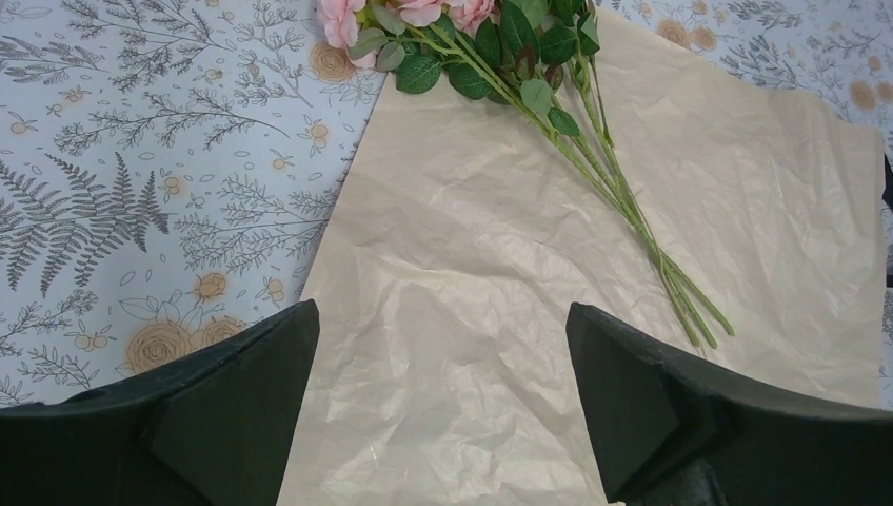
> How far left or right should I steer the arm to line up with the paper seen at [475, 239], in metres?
0.024 m to the right.
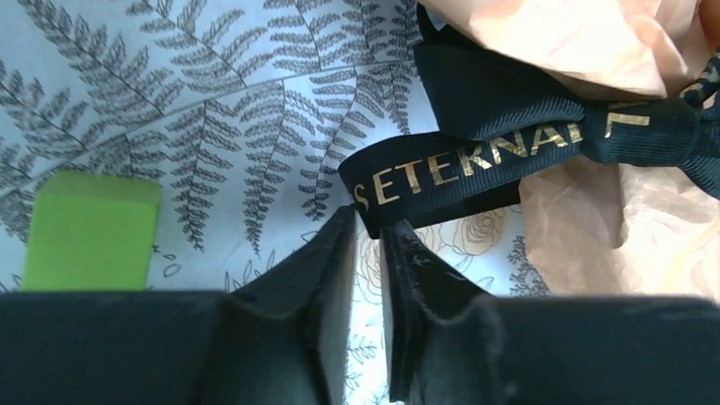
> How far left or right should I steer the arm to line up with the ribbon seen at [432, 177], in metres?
0.019 m to the right.
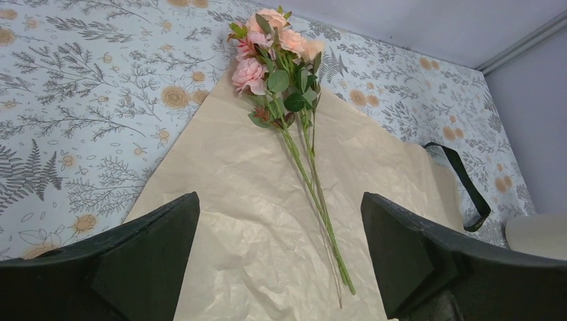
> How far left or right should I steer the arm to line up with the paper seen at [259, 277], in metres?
0.032 m to the left.
